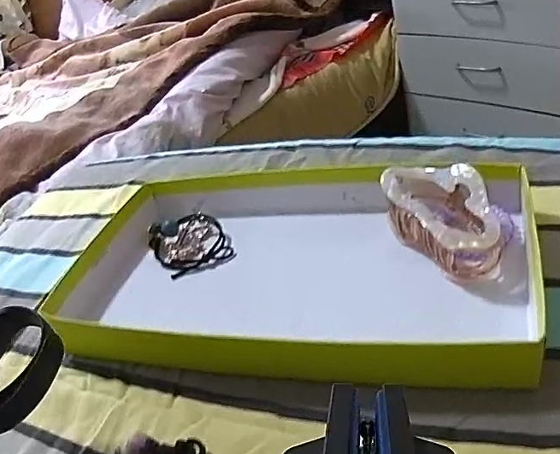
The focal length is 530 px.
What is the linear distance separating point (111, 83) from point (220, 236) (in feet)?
3.06

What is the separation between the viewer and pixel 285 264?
32.3cm

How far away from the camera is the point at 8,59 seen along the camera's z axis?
228.6cm

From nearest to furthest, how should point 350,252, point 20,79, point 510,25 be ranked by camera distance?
point 350,252, point 510,25, point 20,79

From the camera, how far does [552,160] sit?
1.154 feet

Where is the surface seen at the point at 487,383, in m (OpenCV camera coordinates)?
(0.089, 0.068, 0.208)

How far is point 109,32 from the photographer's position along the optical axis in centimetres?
150.1

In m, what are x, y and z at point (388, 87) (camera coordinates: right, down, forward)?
(0.229, -0.307, 1.102)

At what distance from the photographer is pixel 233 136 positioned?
0.91 metres

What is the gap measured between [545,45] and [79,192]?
80.8 cm

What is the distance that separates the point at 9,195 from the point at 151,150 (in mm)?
224

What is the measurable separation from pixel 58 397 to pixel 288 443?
5.72 inches

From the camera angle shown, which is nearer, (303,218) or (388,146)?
(303,218)

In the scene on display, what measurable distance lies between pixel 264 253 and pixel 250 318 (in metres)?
0.06

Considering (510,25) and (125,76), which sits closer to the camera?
(510,25)

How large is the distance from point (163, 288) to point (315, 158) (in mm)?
174

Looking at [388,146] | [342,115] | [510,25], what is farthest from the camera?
[342,115]

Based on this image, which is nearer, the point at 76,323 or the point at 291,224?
the point at 76,323

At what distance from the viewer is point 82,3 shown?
6.348 feet

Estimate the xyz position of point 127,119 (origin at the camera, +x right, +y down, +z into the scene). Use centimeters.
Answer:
(-25.7, -18.0, 84.4)

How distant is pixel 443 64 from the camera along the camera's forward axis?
40.08 inches

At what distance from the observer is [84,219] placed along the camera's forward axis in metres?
0.45

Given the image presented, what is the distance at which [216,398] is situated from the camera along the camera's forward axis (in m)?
0.25
